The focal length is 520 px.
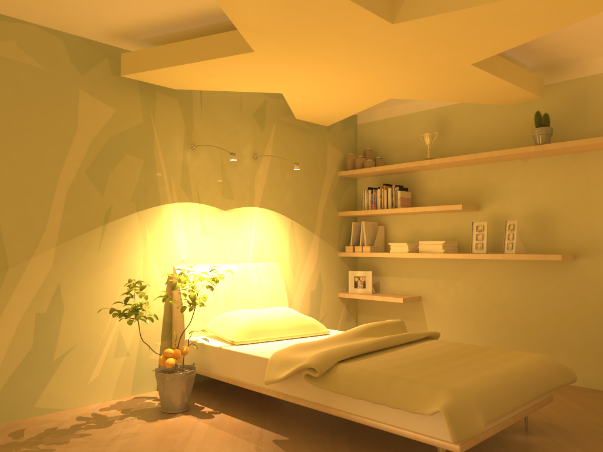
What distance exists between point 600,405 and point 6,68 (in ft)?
14.0

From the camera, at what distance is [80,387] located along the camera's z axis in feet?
11.0

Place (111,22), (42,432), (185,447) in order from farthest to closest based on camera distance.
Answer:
(111,22)
(42,432)
(185,447)

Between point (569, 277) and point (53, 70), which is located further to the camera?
point (569, 277)

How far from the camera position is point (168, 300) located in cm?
382

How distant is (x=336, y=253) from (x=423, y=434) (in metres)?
2.93

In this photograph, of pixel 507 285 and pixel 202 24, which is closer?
pixel 202 24

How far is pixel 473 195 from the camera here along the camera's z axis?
14.7ft

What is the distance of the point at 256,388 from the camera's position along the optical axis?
3086 mm

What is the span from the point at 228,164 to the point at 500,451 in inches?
110

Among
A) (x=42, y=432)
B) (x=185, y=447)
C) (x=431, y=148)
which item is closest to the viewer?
(x=185, y=447)

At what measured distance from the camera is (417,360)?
2.77m

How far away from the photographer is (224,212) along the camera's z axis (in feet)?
13.8

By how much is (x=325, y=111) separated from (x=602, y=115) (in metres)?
2.07

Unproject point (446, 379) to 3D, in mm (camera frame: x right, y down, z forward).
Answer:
(658, 698, 2376)

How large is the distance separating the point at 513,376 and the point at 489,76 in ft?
6.44

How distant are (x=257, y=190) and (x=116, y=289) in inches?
57.3

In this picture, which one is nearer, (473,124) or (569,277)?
(569,277)

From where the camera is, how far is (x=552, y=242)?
158 inches

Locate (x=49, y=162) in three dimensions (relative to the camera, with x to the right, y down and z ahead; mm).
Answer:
(-1572, -394, 3254)

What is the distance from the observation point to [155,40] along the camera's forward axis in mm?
3472

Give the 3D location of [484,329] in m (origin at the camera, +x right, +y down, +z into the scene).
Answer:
(1.54, 0.87, 4.38)

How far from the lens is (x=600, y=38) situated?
3.43 m
